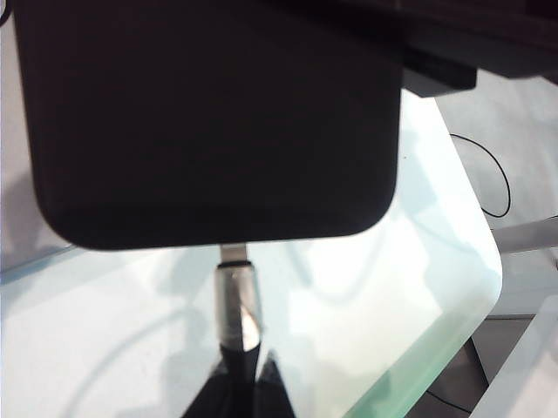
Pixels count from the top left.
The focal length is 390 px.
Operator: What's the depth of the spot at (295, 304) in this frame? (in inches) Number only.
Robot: 9.8
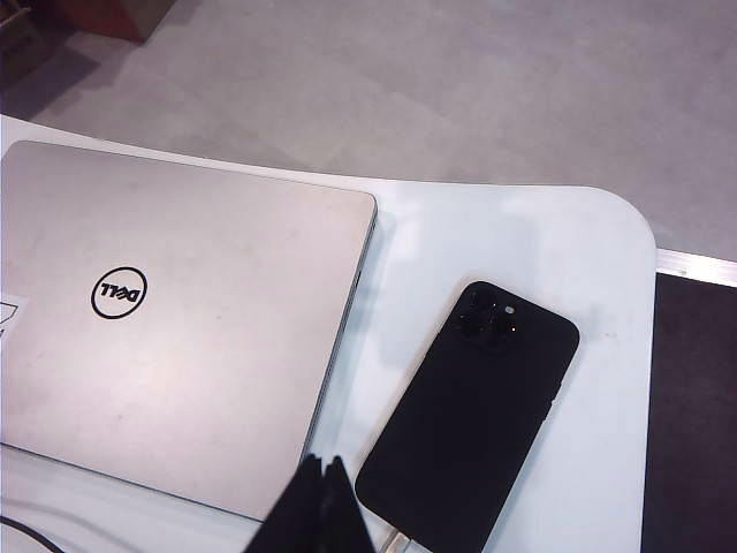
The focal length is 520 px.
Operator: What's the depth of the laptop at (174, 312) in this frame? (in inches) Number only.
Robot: 14.3
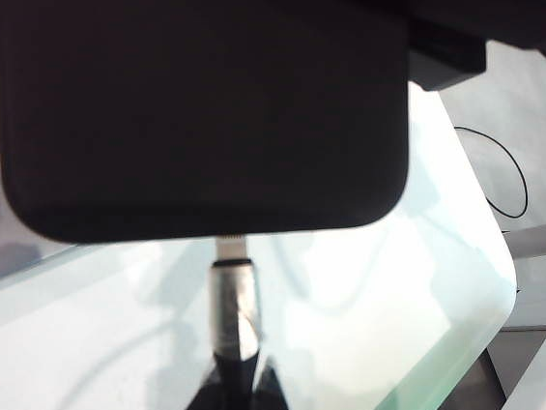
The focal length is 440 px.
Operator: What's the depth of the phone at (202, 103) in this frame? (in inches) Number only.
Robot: 3.0
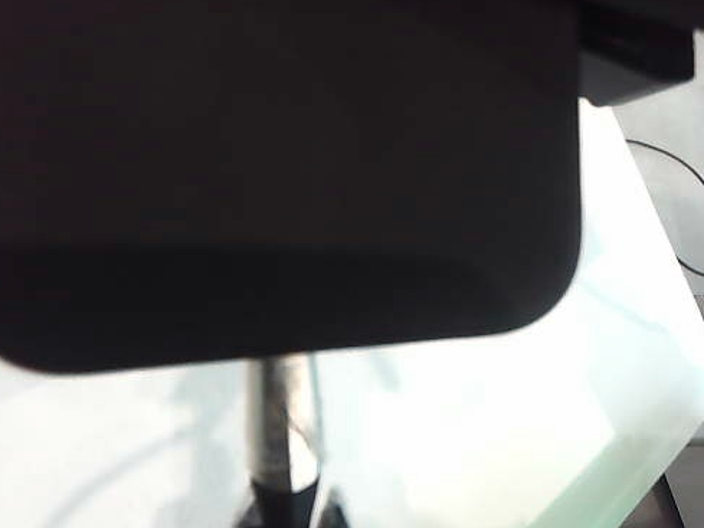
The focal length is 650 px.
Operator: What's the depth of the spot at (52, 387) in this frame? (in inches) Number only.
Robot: 7.5
